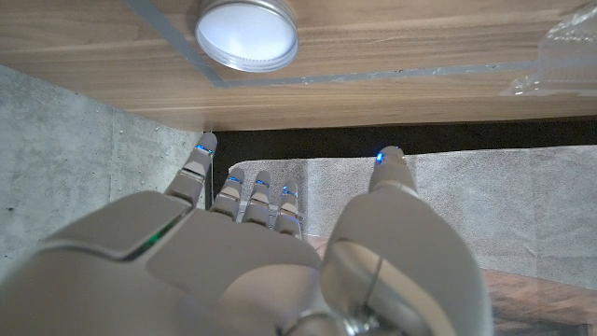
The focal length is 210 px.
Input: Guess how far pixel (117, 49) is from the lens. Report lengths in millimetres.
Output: About 207mm from the camera.
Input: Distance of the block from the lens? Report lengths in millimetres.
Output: I can't spot any block.
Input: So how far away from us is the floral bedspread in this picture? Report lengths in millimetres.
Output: I can't answer that: there isn't a floral bedspread in the photo.
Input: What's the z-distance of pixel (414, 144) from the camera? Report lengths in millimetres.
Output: It's 465mm away.
